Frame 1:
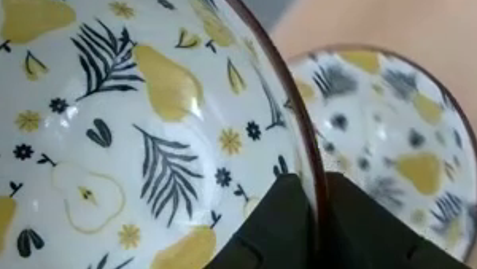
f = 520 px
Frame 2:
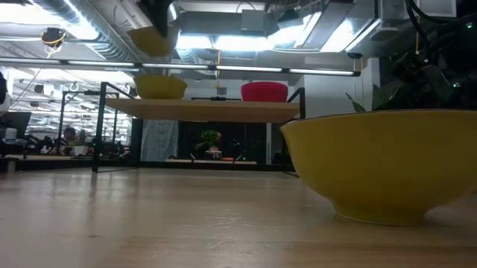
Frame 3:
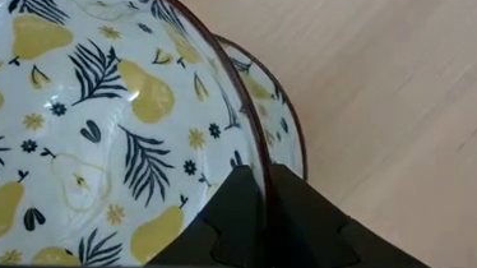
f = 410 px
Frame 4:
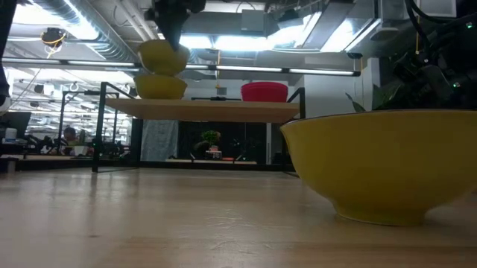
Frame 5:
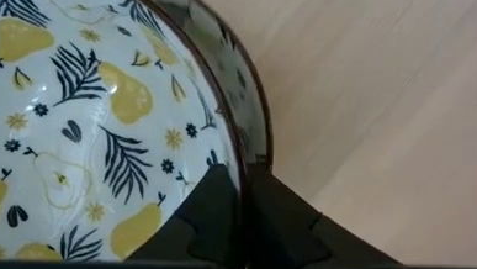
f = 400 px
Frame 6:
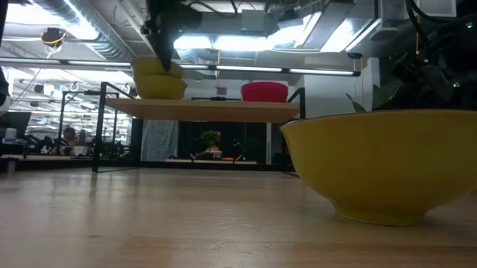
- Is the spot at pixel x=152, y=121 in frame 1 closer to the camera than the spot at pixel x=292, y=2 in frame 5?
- Yes
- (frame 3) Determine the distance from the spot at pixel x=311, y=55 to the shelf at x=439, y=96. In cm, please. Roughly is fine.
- 7 cm
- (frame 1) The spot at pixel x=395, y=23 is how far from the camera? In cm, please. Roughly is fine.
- 28 cm
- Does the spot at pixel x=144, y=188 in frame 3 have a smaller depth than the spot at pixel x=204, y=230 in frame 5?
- No
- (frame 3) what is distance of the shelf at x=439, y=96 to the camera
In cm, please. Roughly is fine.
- 22 cm
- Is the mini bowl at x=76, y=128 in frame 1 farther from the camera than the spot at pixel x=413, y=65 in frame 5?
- No
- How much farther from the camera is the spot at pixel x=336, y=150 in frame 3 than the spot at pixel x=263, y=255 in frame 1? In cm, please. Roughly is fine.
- 16 cm
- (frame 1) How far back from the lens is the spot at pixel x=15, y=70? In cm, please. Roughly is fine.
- 15 cm
